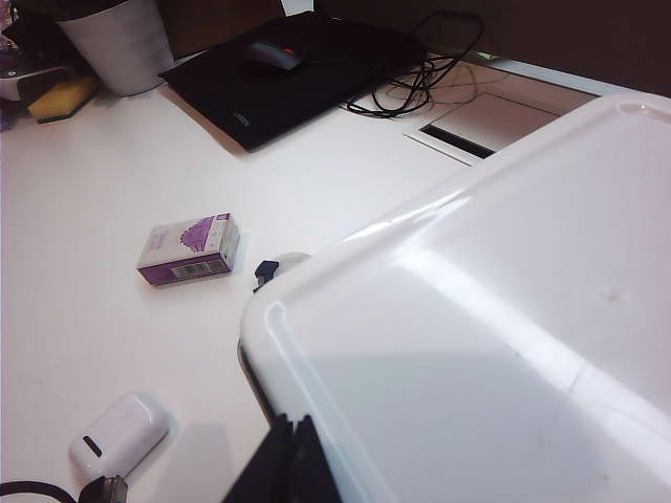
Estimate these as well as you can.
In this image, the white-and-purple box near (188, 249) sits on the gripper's left.
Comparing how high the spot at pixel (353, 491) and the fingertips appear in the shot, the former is lower.
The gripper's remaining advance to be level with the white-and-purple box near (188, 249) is 27.8 centimeters.
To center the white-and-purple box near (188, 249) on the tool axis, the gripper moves 12.6 centimeters to the left and 12.8 centimeters down.
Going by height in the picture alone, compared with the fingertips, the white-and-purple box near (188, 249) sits higher.
